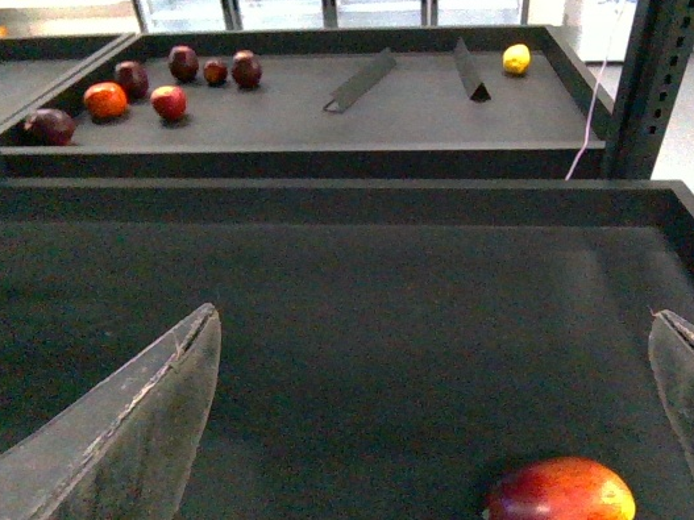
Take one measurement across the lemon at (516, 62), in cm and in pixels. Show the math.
Real span ≈ 8.5 cm
Endpoints: (516, 44), (516, 77)
Apparent span = 77 - 44 = 33 px
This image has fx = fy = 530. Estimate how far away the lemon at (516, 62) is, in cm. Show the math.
Distance from the camera = focal length * real span / apparent span = 530 * 8.5 / 33 = 136.5 cm
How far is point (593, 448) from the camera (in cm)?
48.9
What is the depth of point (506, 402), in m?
0.542
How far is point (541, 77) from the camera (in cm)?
136.0
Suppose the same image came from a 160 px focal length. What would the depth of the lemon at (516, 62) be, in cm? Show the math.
Distance from the camera = focal length * real span / apparent span = 160 * 8.5 / 33 = 41.2 cm
